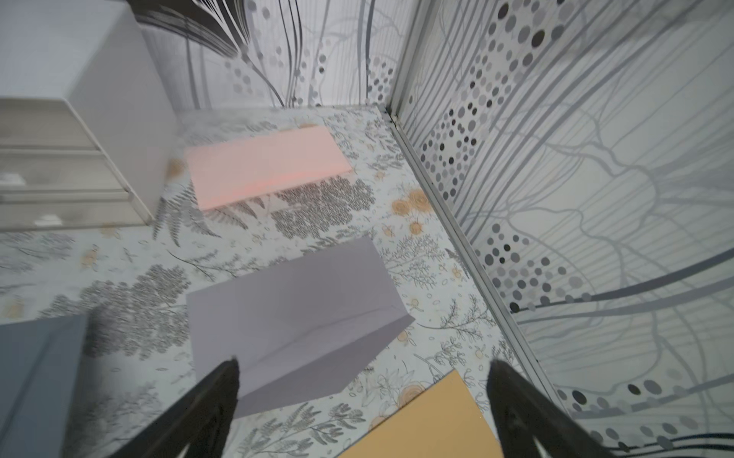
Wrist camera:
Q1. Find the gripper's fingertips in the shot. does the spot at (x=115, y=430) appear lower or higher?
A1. lower

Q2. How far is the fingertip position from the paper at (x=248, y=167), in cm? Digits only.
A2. 35.1

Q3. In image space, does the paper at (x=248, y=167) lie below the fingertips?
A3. no

